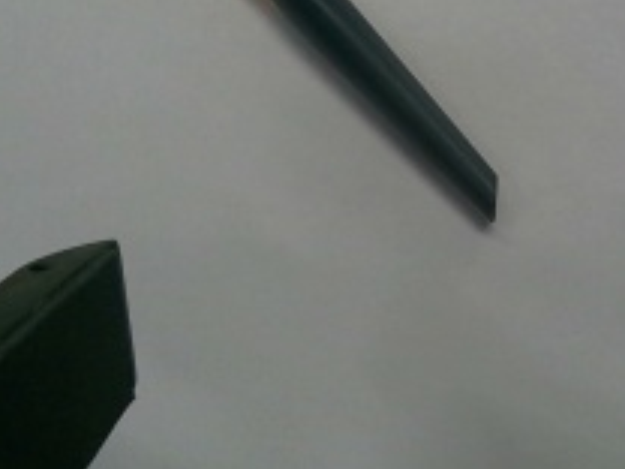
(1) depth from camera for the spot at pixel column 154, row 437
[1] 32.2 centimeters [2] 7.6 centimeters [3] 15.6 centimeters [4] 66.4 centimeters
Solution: 3
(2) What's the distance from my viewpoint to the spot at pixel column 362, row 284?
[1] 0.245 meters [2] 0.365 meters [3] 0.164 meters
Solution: 3
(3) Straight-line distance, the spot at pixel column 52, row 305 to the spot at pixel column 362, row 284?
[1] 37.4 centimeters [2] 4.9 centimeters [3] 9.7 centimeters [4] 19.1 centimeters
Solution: 3
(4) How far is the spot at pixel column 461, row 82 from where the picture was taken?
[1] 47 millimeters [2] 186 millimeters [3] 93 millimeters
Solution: 2
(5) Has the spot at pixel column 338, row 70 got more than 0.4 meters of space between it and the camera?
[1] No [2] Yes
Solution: 1
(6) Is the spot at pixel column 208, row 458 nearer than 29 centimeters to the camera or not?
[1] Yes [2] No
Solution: 1
